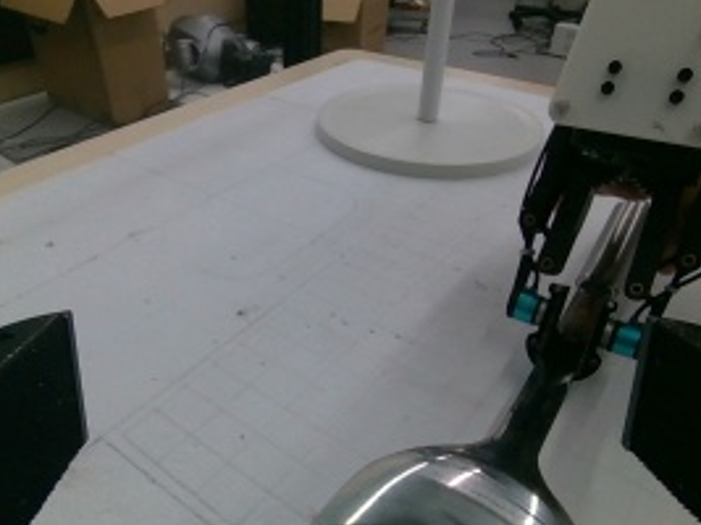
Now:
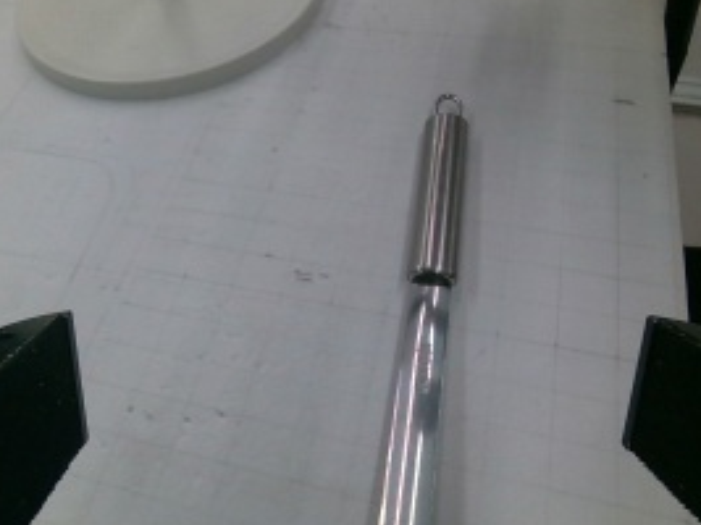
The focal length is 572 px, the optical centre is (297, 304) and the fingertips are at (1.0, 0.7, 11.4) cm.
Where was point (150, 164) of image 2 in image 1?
[384, 204]
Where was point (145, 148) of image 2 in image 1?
[383, 195]
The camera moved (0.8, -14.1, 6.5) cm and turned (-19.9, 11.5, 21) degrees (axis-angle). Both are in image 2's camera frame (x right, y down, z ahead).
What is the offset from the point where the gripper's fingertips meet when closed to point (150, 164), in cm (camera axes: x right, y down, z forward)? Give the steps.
In image 1: (384, 204)
Lens distortion: small
Corrected for the turn = (384, 204) rotated by (19.9, -11.5, -21) degrees = (187, -26)
Parallax in y = -26 − 164 = -190 px
Pixels from centre = -26 − 304 = -330 px
Depth = (focal length × move down − pixels from centre × move ahead) / parallax = (572 × (-14.1) − (-330) × 6.5) / (-190) = (-8065.2 − (-2145)) / (-190) = -5920.2 / (-190) = 31.2 cm
Right of the camera = (x − centre x) × depth / focal length = (150 − 297) × 31.2 / 572 = -8.0 cm
Down from the camera = (y − centre y) × depth / focal length = (164 − 304) × 31.2 / 572 = -7.6 cm
From the fingertips = (right, down, depth) − fingertips = (-8.0, -7.6, 31.2) − (1.0, 0.7, 11.4) = (-9.0, -8.3, 19.8) cm
Between the fingers? no
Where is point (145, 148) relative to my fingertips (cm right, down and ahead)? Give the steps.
In image 1: (383, 195)
Lens distortion: small
Corrected for the turn = (383, 195) rotated by (19.9, -11.5, -21) degrees = (182, -37)
Parallax in y = -37 − 148 = -185 px
Pixels from centre = -37 − 304 = -341 px
Depth = (focal length × move down − pixels from centre × move ahead) / parallax = (572 × (-14.1) − (-341) × 6.5) / (-185) = (-8065.2 − (-2216.5)) / (-185) = -5848.7 / (-185) = 31.6 cm
Right of the camera = (x − centre x) × depth / focal length = (145 − 297) × 31.6 / 572 = -8.4 cm
Down from the camera = (y − centre y) × depth / focal length = (148 − 304) × 31.6 / 572 = -8.6 cm
From the fingertips = (right, down, depth) − fingertips = (-8.4, -8.6, 31.6) − (1.0, 0.7, 11.4) = (-9.4, -9.3, 20.2) cm
Between the fingers? no
